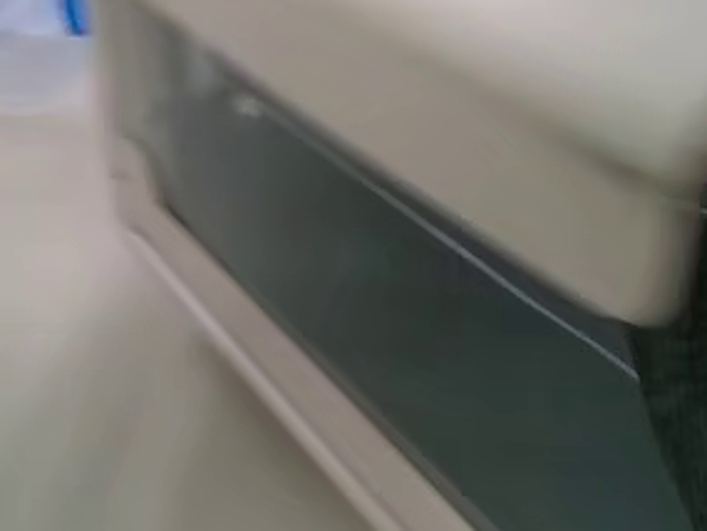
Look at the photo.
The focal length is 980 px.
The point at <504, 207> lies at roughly 10.0 cm from the camera.
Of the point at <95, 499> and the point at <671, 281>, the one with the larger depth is the point at <95, 499>.
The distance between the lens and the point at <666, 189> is 8.4 cm.
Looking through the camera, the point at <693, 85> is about 7.9 cm away.
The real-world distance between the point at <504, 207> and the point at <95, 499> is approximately 20.2 cm.
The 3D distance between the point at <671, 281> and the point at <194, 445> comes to 21.4 cm.
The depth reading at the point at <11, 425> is 28.4 cm.
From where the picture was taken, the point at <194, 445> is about 28.4 cm away.
